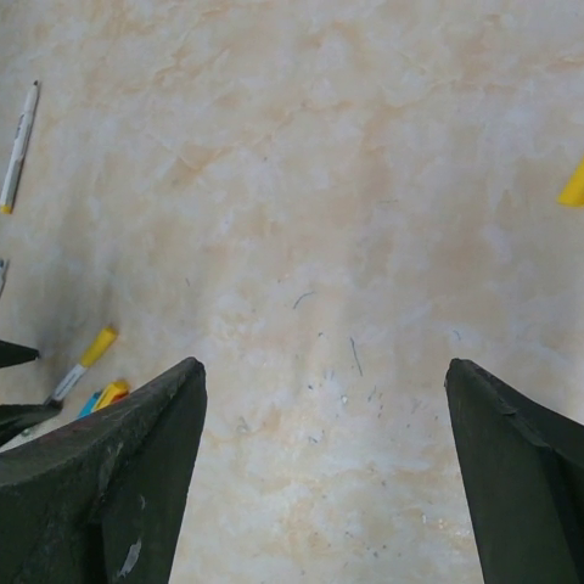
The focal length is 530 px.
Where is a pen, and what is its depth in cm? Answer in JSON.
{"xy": [27, 118], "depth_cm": 50.8}
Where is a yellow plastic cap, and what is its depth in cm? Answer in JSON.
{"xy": [574, 197], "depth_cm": 27.7}
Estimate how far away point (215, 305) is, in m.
0.388
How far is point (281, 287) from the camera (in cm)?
36.4
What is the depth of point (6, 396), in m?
0.492
